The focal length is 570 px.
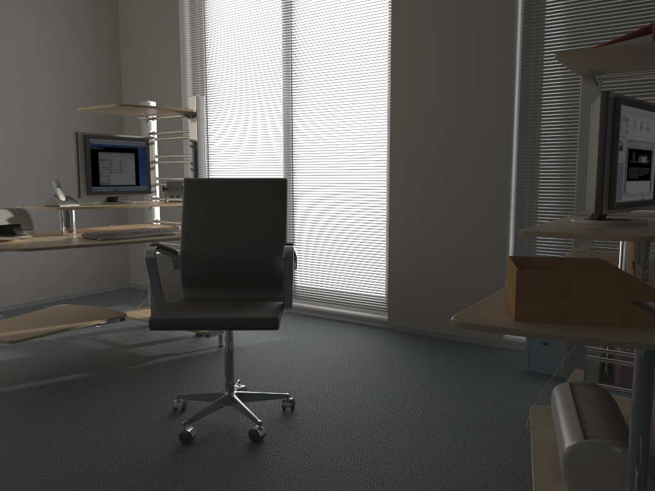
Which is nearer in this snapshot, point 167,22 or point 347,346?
point 347,346

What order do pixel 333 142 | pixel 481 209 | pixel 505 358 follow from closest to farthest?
pixel 505 358
pixel 481 209
pixel 333 142

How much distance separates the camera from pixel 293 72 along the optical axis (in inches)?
173

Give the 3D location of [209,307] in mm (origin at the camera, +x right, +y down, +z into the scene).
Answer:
(-458, 242, 2200)

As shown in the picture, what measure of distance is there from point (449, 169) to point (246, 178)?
1498 millimetres

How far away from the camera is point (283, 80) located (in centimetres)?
431

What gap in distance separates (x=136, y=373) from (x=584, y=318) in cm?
249

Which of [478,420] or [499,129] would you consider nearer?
[478,420]

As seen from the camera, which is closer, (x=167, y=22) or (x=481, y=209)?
(x=481, y=209)

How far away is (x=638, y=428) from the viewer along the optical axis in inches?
47.1

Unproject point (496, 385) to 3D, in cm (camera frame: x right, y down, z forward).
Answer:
(86, 71, 288)

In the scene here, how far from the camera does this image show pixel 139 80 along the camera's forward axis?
5.13m

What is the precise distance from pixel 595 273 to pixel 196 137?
9.44 ft

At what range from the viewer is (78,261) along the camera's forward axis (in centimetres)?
502

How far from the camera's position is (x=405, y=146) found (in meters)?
3.74

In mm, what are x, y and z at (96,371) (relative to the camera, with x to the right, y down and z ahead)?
(-1259, 686, 3096)

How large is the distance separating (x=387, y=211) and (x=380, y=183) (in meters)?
0.21

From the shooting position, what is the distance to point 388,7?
3890 mm

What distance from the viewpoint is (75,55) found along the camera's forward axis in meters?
4.87

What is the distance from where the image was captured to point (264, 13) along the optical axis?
438 centimetres

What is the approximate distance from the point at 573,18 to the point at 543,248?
4.29 feet

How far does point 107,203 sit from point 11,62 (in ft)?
6.40

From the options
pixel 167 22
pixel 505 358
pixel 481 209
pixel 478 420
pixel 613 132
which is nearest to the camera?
pixel 613 132
